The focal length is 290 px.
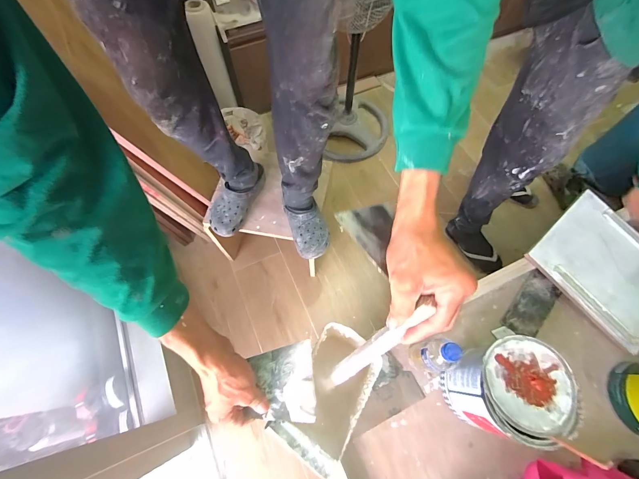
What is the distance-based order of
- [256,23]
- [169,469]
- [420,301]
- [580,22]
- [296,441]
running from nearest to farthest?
1. [420,301]
2. [296,441]
3. [580,22]
4. [169,469]
5. [256,23]

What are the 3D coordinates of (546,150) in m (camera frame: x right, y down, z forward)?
(0.572, -0.225, 0.740)

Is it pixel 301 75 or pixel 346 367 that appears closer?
pixel 346 367

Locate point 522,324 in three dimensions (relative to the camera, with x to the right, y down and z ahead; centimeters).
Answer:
(50.7, 21.2, 72.9)

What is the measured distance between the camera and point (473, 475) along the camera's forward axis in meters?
0.614

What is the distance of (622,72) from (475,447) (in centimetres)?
82.4

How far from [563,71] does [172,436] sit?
1249 millimetres

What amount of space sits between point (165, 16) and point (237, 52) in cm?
92.2

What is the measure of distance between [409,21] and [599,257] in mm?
848

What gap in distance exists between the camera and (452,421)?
653 millimetres

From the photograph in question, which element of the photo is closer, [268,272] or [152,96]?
[152,96]

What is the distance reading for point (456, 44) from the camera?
0.248m

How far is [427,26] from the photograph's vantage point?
254 mm

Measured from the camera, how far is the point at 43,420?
2.540ft

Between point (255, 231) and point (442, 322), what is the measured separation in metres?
0.696

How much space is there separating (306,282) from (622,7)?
102.0 cm

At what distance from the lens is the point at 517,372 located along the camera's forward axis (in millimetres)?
508

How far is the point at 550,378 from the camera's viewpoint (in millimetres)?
505

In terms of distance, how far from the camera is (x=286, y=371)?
0.413 metres

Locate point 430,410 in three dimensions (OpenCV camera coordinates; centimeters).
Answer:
(25.1, 38.6, 65.9)

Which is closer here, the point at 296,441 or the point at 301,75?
the point at 296,441

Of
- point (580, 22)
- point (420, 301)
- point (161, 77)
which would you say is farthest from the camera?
point (580, 22)

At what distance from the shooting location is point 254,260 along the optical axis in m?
1.140
